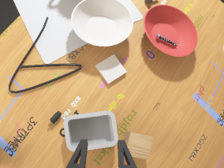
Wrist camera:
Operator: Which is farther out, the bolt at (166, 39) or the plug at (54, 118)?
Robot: bolt
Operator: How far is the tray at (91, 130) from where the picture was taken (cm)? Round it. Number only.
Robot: 35
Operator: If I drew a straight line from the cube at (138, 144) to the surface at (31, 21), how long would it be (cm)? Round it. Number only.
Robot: 36
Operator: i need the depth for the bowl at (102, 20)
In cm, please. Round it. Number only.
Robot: 40
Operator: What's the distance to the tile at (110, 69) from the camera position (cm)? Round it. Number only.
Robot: 38
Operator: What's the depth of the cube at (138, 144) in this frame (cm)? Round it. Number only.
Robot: 31
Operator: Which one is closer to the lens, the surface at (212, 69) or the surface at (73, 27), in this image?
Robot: surface at (73, 27)
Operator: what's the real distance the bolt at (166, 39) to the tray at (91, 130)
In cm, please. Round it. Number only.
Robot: 27
